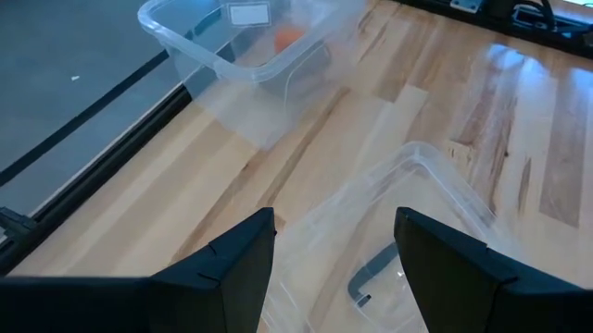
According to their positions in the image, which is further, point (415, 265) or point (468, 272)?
point (415, 265)

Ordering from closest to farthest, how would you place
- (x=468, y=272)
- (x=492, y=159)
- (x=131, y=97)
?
(x=468, y=272), (x=492, y=159), (x=131, y=97)

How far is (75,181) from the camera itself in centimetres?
35.9

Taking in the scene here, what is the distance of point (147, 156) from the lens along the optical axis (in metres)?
0.400

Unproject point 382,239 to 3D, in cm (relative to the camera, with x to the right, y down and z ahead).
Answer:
(9.6, 8.0, 34.4)

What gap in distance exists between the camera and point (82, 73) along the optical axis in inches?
66.73

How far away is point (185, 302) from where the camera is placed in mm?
46

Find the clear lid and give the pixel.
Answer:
(417, 194)

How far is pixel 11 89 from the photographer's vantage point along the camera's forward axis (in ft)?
5.285

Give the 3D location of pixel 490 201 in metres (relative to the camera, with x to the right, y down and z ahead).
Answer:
(0.241, 0.039, 0.373)

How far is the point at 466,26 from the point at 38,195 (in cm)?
163.0

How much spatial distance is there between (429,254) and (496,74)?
549 millimetres

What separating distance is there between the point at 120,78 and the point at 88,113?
292 millimetres

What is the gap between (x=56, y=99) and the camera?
1.582m

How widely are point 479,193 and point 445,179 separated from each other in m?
0.044

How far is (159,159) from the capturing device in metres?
0.398

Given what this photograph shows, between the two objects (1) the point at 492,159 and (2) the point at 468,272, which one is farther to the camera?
(1) the point at 492,159

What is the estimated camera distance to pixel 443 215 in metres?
0.362
